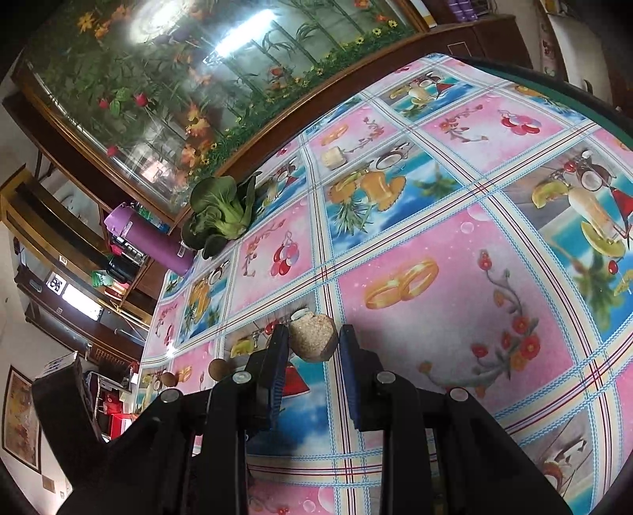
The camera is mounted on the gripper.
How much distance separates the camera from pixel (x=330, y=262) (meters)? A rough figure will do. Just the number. 0.21
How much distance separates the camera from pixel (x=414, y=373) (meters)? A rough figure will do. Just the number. 0.12
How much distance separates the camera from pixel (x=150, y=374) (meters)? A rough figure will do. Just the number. 0.34
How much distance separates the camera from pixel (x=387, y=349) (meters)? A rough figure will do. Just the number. 0.13
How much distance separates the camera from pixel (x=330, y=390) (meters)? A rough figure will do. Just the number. 0.14
